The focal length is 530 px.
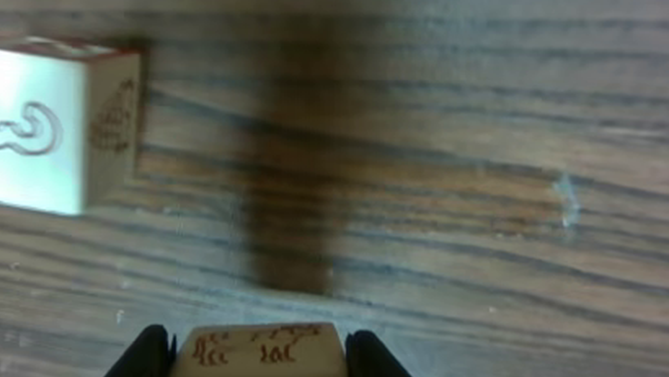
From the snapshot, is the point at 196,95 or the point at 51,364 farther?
the point at 51,364

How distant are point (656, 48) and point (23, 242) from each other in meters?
0.160

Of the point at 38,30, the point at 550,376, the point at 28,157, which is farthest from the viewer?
the point at 550,376

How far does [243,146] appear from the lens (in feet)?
0.415

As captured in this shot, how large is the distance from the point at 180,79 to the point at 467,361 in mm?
103

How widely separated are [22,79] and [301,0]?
0.197 feet

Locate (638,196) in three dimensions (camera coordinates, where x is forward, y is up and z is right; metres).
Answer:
(0.130, -0.002, 0.070)

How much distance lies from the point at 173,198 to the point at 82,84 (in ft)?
0.146

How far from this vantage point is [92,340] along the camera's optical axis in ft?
0.473

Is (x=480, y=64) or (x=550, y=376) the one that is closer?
(x=480, y=64)

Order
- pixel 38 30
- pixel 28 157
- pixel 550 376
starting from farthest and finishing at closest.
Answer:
pixel 550 376 > pixel 38 30 > pixel 28 157

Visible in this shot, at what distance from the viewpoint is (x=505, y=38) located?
0.391 feet

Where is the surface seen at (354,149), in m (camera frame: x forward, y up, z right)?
(0.127, 0.009, 0.004)

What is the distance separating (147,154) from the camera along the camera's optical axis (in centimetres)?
12.7

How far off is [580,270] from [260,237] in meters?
0.078

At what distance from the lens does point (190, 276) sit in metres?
0.138

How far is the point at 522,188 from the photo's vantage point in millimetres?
130

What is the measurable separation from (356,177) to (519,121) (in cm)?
3.9

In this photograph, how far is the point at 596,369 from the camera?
145mm

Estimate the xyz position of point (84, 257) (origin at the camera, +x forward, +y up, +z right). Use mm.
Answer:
(136, -18, -67)

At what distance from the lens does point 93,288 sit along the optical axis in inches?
5.47

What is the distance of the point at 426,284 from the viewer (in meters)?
0.138

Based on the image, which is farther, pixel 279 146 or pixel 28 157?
pixel 279 146
